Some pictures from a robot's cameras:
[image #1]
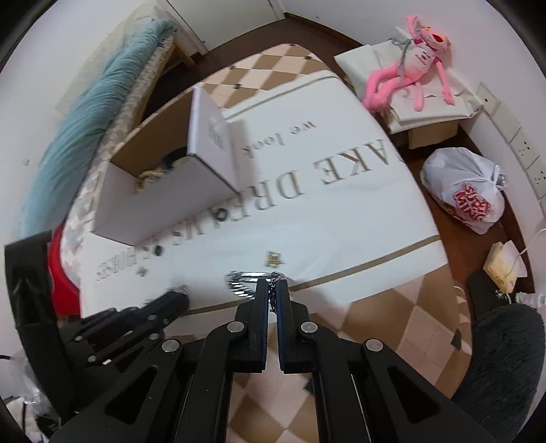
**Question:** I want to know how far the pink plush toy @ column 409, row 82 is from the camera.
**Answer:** about 428 mm

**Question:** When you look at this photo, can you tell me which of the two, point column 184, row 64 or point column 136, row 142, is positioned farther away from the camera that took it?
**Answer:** point column 184, row 64

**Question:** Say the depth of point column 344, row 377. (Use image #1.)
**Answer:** about 48 mm

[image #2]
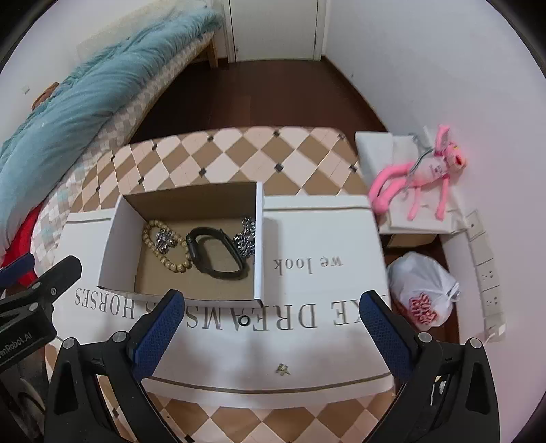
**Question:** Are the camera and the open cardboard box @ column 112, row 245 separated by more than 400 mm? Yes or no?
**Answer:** no

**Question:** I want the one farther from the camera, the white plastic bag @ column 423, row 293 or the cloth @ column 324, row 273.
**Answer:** the white plastic bag

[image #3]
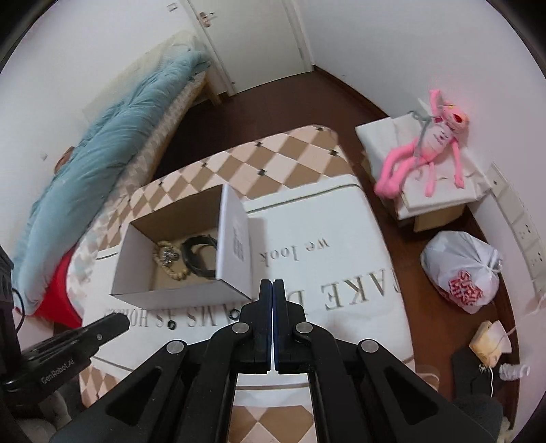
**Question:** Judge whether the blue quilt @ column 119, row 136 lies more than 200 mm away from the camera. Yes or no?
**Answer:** yes

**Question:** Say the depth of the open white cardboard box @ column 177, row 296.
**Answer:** about 205 mm

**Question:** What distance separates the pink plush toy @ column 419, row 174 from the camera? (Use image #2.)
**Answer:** about 567 mm

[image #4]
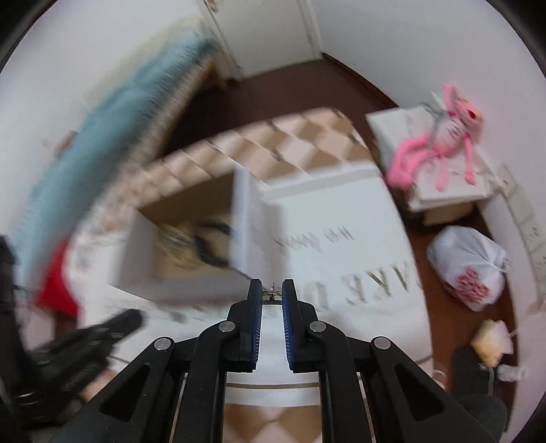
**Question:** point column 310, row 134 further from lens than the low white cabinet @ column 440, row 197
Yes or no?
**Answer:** no

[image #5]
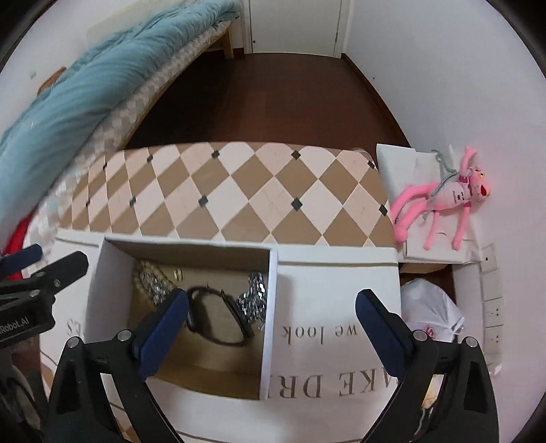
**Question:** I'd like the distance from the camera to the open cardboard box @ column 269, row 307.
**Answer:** about 145 mm

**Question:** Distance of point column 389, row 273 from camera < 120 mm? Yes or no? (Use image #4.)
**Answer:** no

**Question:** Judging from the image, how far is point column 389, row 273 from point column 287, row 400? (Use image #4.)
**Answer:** about 159 mm

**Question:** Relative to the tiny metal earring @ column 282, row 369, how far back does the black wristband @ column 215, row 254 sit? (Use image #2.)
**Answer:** about 59 mm

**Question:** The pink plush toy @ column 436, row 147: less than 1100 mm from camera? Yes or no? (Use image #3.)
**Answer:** yes

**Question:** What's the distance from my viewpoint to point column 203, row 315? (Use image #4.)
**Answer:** about 218 mm

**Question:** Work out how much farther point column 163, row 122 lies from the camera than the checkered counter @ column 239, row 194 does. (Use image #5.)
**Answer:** about 760 mm

